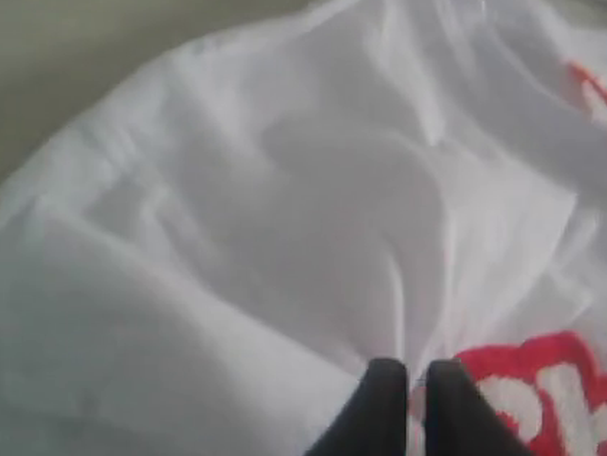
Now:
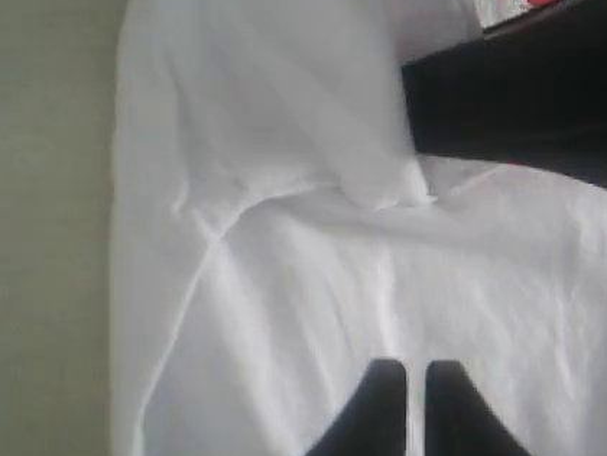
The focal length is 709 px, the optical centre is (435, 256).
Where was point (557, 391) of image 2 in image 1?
out of view
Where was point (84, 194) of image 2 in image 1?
out of view
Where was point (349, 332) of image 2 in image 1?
out of view
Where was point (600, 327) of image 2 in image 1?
out of view
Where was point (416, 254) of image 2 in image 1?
out of view
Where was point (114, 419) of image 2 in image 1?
out of view
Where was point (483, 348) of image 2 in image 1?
out of view
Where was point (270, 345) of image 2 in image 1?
out of view
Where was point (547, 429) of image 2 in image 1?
out of view
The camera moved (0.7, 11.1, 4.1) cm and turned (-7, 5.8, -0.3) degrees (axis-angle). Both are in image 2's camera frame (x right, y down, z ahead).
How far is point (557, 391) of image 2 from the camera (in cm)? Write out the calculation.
In image 1: out of view, so can't triangulate
Depth: about 23.3 cm
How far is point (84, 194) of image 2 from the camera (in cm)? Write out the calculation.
In image 1: out of view, so can't triangulate
Depth: about 14.6 cm
